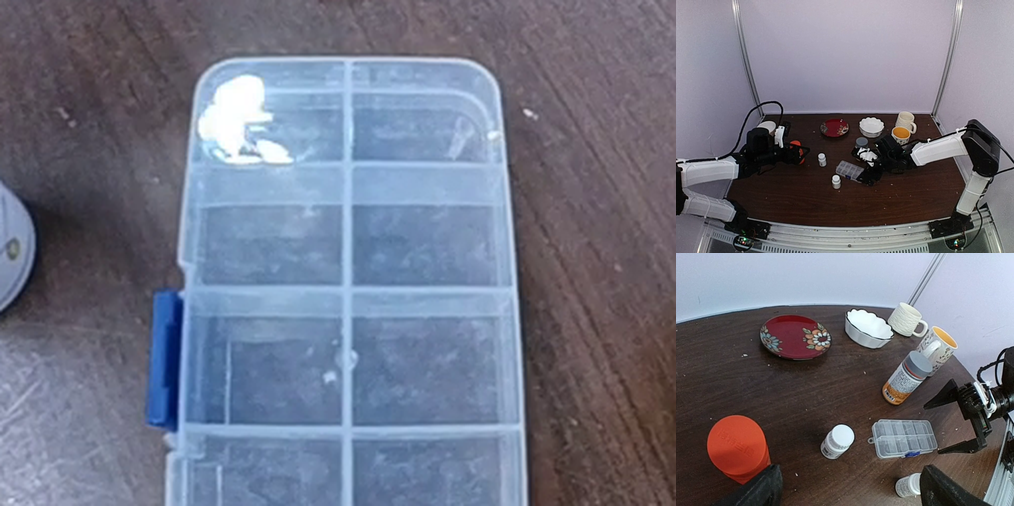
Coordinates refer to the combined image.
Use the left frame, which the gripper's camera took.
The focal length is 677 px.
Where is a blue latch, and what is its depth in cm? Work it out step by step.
Pixel: (163, 360)
Edges: (161, 429), (167, 290)
Size in pixels = √((167 - 161)² + (429 - 290)²) = 139 px
Physical size ≈ 2.7 cm
Depth = focal length · physical size / size in pixels = 677 · 2.7 / 139 = 13.2 cm
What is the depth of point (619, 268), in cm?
14.6
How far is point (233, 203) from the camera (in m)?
0.136
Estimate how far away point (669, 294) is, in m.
0.144
